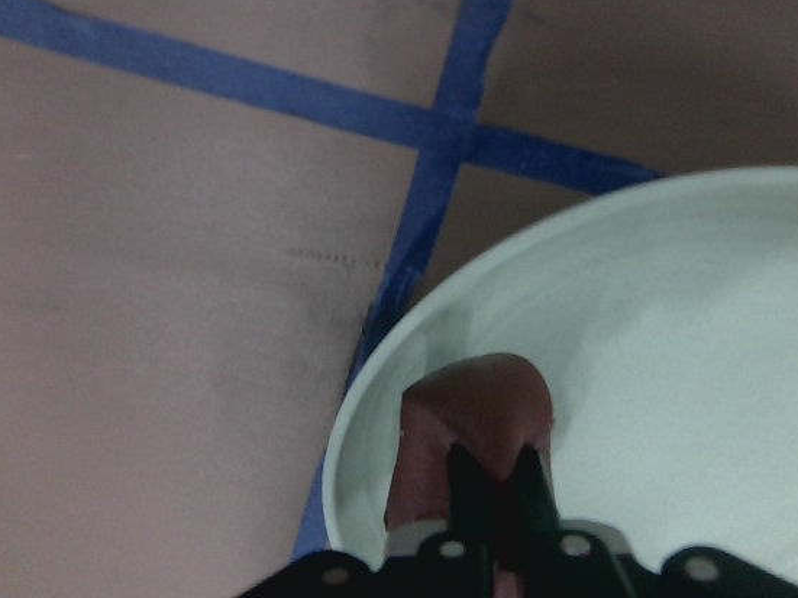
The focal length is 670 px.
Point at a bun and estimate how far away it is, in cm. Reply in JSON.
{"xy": [474, 410], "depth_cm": 14.5}
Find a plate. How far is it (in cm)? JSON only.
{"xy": [698, 367], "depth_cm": 18.3}
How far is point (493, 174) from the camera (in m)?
0.16
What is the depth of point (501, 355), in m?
0.16
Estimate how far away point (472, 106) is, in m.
0.15
